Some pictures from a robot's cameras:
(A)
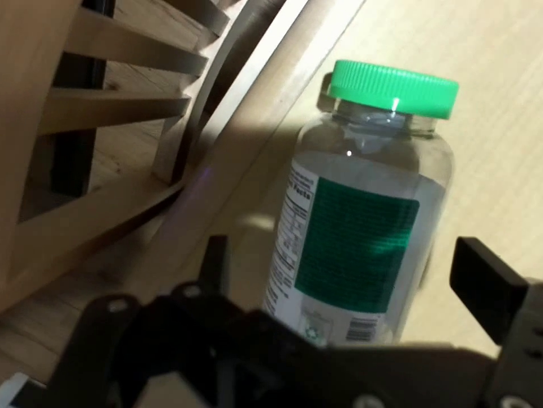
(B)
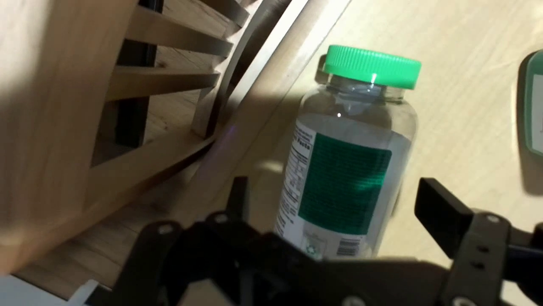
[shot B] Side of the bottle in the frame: right.
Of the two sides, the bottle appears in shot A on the right.
